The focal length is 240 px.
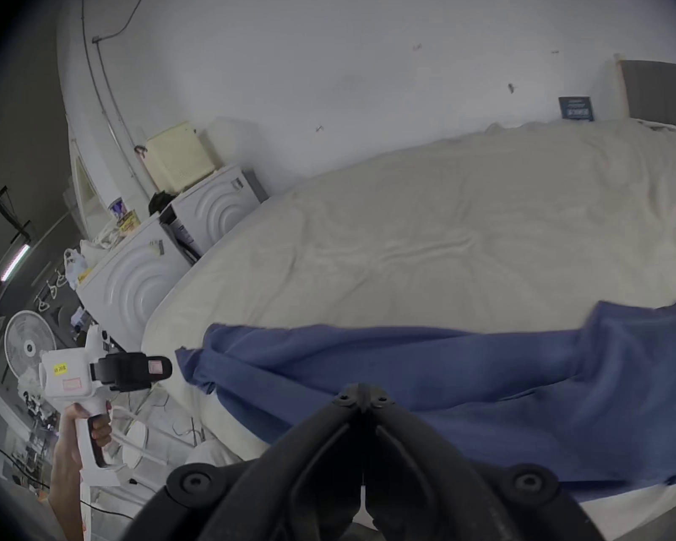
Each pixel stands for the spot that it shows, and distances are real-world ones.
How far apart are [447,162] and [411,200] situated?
22.7 cm

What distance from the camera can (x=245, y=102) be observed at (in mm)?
1217

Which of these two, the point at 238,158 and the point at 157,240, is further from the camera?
the point at 238,158

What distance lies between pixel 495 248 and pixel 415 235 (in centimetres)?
13.2

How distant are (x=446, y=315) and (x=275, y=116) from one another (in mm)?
1475

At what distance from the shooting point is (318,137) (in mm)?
1221

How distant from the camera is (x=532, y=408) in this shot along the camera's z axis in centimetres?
10.4

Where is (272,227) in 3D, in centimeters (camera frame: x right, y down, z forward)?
(-21.8, -14.5, 77.7)

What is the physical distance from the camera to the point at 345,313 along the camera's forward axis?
300 mm

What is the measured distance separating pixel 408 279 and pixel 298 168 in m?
1.338

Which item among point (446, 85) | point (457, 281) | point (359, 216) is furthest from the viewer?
point (446, 85)

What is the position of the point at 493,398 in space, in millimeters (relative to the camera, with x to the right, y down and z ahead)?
(110, 92, 131)

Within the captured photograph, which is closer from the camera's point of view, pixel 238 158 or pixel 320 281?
pixel 320 281

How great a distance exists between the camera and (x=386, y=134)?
1.051 metres

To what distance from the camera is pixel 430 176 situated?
528mm

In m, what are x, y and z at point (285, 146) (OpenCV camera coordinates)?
(-0.334, -0.759, 1.342)

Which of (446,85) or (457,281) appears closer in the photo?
(457,281)

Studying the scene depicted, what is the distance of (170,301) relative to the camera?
774 millimetres

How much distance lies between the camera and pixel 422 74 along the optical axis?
2.580ft

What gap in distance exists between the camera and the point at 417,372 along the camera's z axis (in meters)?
0.172

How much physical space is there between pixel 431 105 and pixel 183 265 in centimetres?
142.5

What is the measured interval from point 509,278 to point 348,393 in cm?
22.7

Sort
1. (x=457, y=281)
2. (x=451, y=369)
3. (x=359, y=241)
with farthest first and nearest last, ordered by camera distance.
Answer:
(x=359, y=241), (x=457, y=281), (x=451, y=369)
